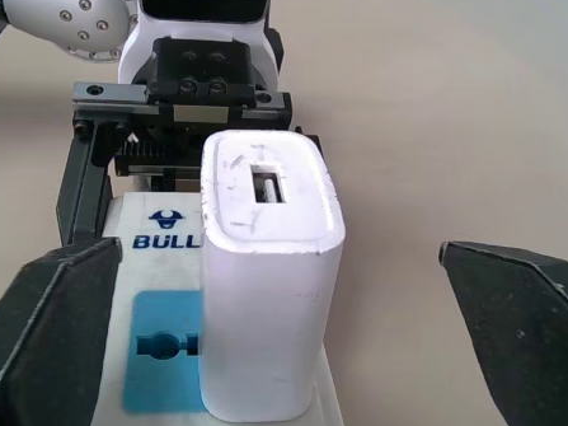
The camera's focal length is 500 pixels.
Estimate the camera's range to pixel 497,323. Round it.
About 9 cm
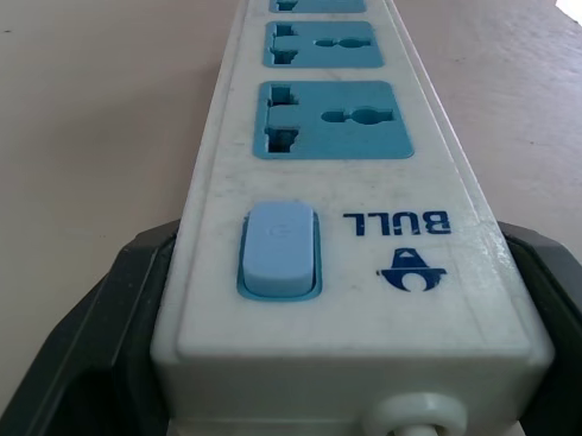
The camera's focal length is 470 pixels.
Estimate the camera's range to pixel 158,416. Round it.
About 7 cm
